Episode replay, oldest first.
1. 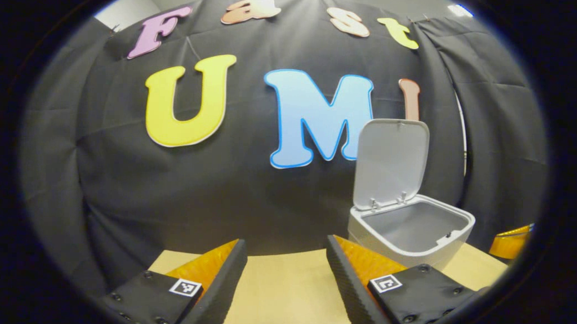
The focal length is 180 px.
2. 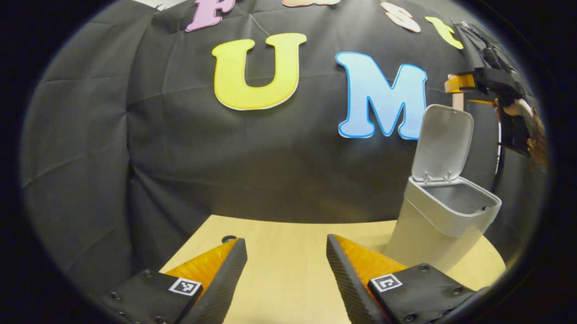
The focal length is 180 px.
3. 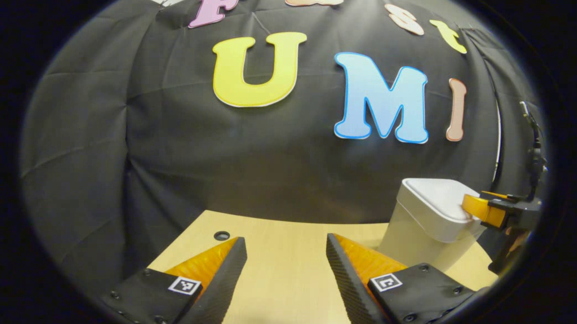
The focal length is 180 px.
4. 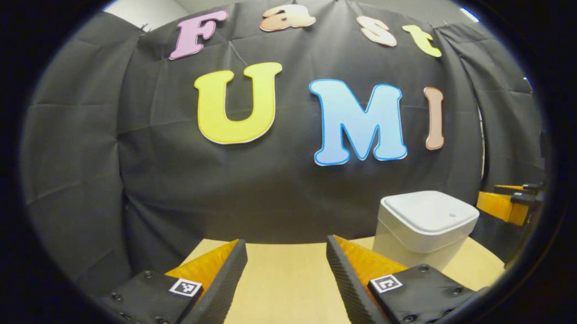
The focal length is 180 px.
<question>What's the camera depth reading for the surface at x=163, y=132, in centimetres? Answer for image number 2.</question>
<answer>59.7 cm, roughly.</answer>
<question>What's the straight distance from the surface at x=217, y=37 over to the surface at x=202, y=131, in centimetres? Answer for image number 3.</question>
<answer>It comes to 46.2 cm.</answer>
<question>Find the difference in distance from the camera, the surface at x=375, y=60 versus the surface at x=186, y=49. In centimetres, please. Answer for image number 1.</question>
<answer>Looks like 12.9 cm.</answer>
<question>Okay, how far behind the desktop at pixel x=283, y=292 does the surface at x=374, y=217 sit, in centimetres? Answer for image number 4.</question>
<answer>By about 26.3 cm.</answer>
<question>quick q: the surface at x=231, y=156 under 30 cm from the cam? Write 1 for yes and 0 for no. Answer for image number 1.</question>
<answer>0</answer>
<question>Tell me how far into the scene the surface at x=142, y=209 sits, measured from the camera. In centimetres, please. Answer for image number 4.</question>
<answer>I'd say 62.5 cm.</answer>
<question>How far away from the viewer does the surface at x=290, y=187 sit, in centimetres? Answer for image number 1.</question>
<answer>The camera is 54.8 cm from the surface at x=290, y=187.</answer>
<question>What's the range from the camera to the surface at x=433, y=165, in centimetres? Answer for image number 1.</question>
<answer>It's 66.0 cm away.</answer>
